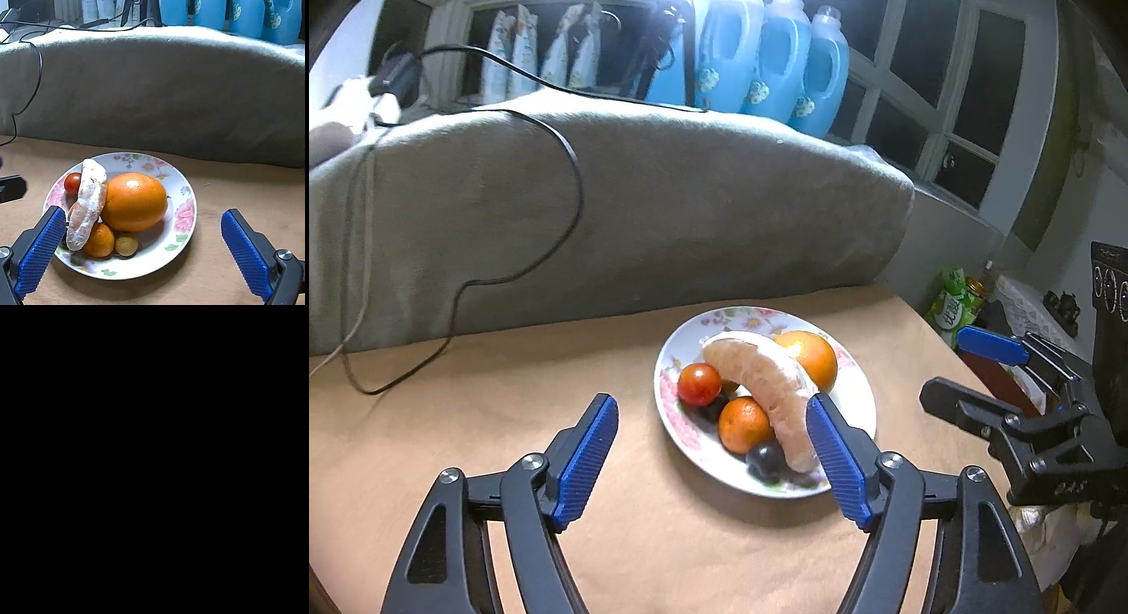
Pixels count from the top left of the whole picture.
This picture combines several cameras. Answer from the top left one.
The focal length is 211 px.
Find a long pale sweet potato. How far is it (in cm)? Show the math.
Location: (89, 207)
Endpoints: (74, 202), (102, 210)
Size in the image = sqrt((102 - 74)**2 + (210 - 202)**2) = 29 px
True size ~ 2.6 cm
Distance = focal length * true size / size in the image = 211 * 2.6 / 29 = 18.9 cm
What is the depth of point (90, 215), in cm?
17.9
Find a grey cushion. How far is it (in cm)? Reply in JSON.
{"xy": [140, 90], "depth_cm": 28.1}
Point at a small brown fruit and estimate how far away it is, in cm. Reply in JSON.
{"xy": [126, 245], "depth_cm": 19.3}
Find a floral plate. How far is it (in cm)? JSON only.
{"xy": [179, 227], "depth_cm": 21.0}
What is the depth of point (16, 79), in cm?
30.5
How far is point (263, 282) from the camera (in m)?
0.059
